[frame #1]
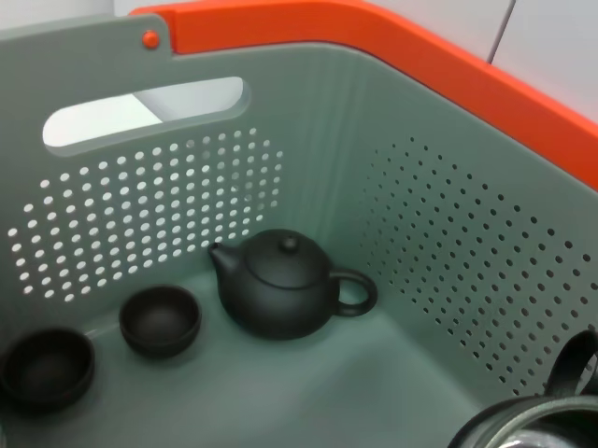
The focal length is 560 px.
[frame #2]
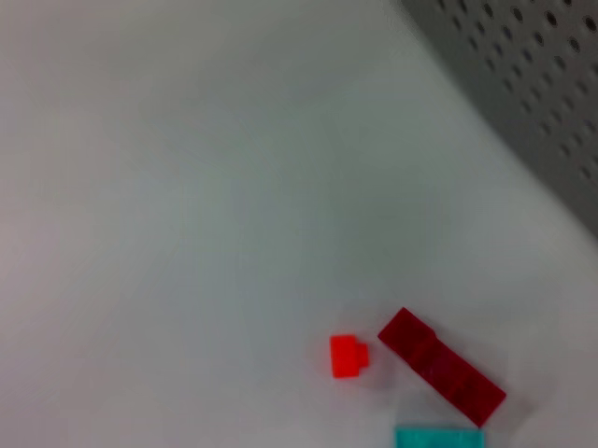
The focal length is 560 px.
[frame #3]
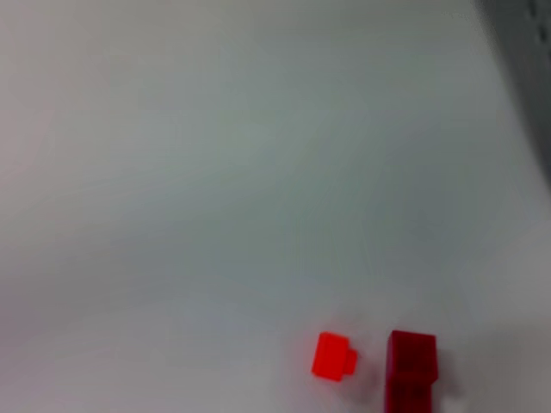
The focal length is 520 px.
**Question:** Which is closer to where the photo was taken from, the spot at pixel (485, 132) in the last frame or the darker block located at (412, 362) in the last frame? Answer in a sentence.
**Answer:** The darker block located at (412, 362) in the last frame sits closer.

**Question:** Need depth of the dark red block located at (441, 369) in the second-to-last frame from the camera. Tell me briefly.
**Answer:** Close to 222 mm.

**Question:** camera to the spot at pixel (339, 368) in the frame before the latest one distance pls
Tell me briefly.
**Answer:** Approximately 221 mm.

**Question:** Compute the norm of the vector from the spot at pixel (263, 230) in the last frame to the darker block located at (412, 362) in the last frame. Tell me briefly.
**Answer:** Straight line: 76 mm.

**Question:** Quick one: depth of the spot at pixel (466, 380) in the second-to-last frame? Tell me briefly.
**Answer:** Estimated at 220 mm.

